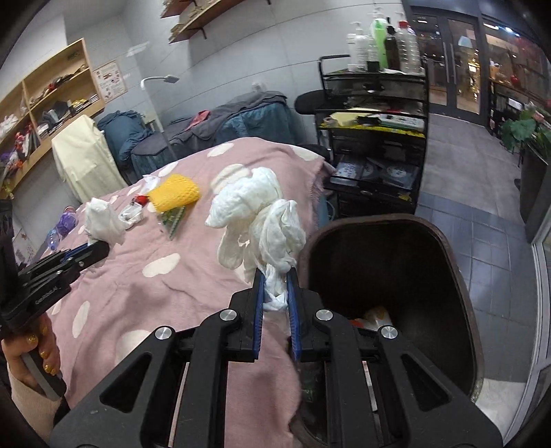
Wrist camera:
In this image, the depth of the spot at pixel 349,301 is roughly 42.4cm.
In this image, the depth of the spot at pixel 343,69 is roughly 58.3cm.
In this image, the depth of the spot at pixel 172,160 is roughly 112.2cm.
